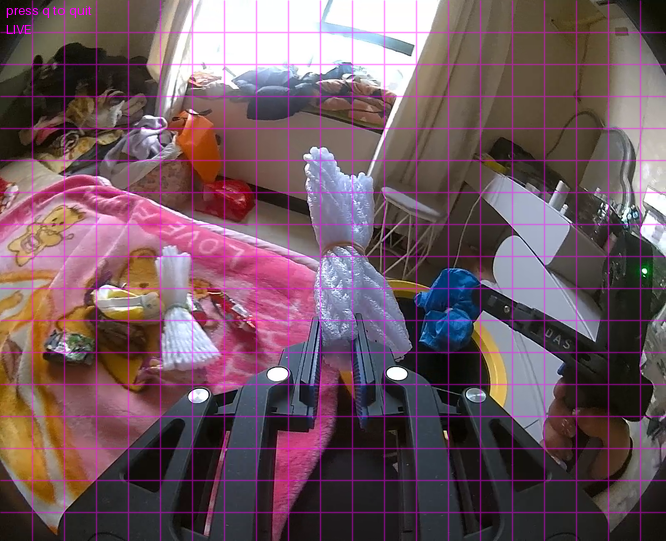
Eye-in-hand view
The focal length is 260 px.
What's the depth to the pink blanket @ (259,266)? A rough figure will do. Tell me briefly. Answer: It's 38 centimetres away.
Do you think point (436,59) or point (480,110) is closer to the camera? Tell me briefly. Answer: Point (436,59).
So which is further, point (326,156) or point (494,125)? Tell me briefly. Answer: Point (494,125).
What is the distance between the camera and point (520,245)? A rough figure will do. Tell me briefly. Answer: Roughly 65 centimetres from the viewpoint.
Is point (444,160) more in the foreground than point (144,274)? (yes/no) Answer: No.
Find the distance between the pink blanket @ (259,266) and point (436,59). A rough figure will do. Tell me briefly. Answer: Roughly 128 centimetres.
